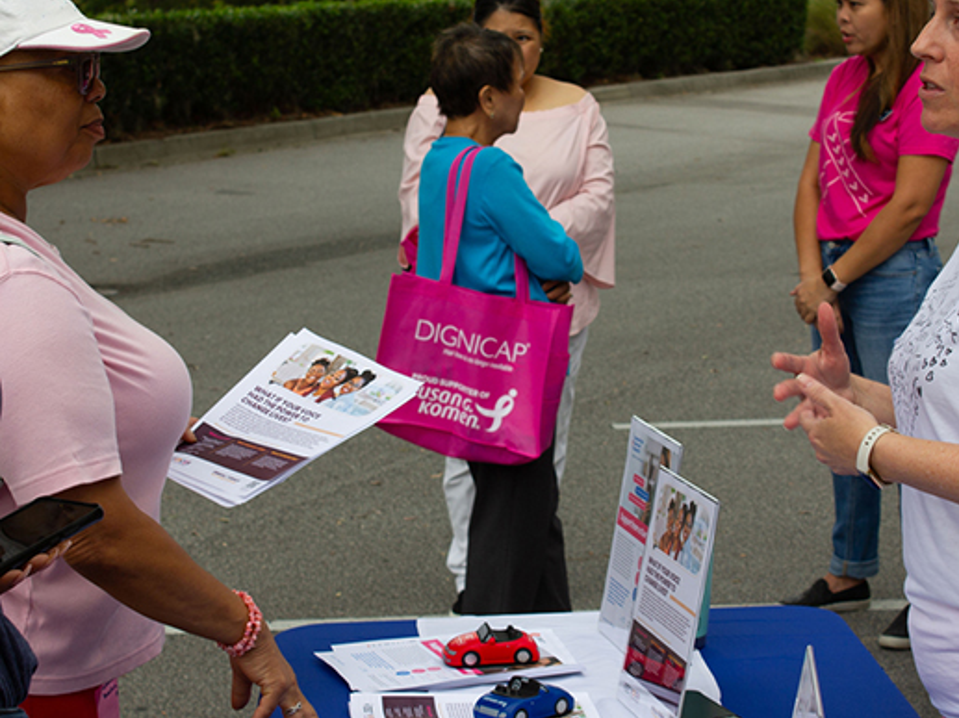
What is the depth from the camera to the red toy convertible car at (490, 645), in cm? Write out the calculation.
Edge pixels: (442, 654), (537, 647)
Actual span across the line of sight ≈ 17.6 cm
Span in the image = √((537 − 442)² + (654 − 647)²) = 95 px
Focal length ≈ 1260 px
Distance = focal length × actual span ÷ span in the image = 1260 × 17.6 ÷ 95 = 233.4 cm
